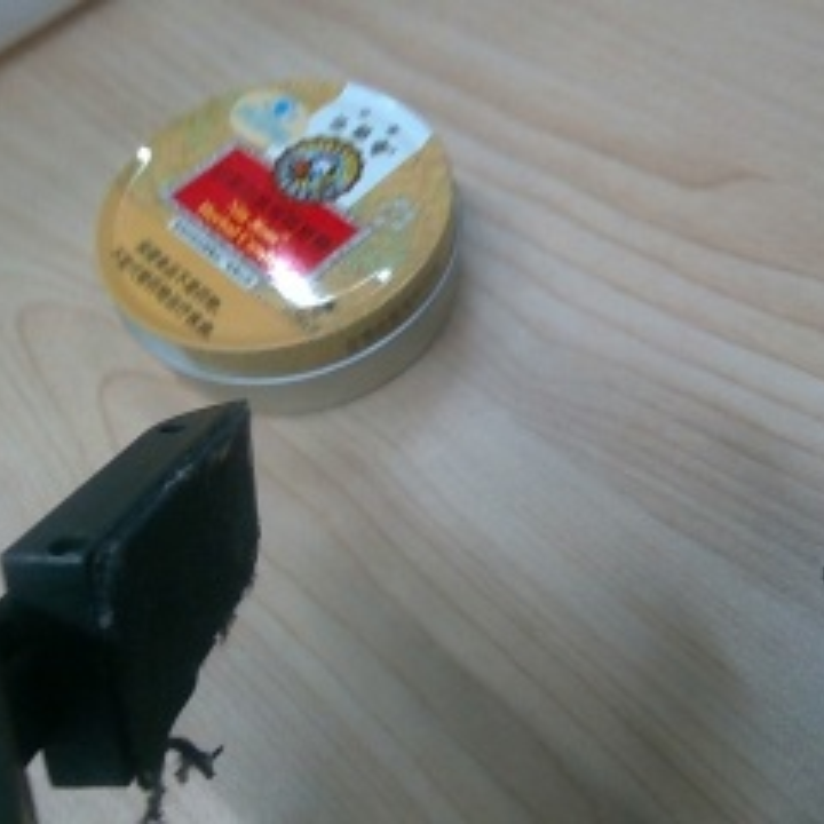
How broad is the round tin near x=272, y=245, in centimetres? 6.8 cm
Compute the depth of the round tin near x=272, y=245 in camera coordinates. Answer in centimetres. 13.9 cm
